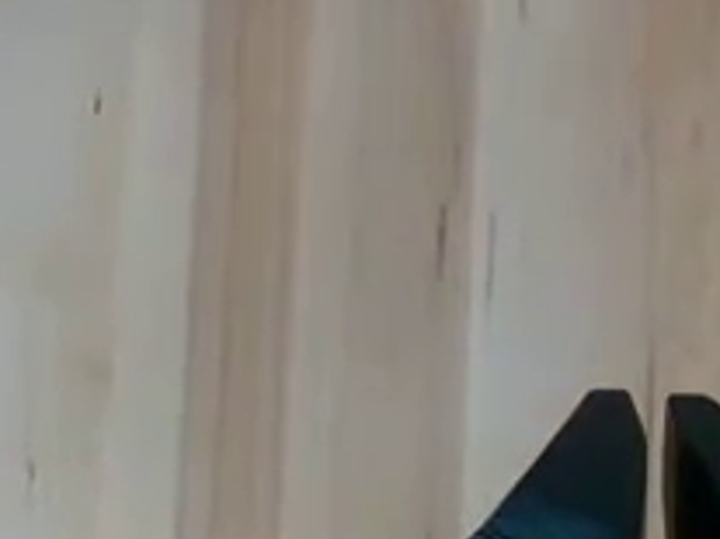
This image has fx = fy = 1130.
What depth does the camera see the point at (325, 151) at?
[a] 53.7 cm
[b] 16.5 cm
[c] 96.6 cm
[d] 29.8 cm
d
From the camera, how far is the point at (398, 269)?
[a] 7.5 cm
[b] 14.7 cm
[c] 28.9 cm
c
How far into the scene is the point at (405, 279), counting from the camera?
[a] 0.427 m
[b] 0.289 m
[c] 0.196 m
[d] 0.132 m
b
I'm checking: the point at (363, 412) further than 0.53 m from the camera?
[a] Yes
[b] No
b
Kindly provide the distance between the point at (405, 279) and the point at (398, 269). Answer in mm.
3 mm
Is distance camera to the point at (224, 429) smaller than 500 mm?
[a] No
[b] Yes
b
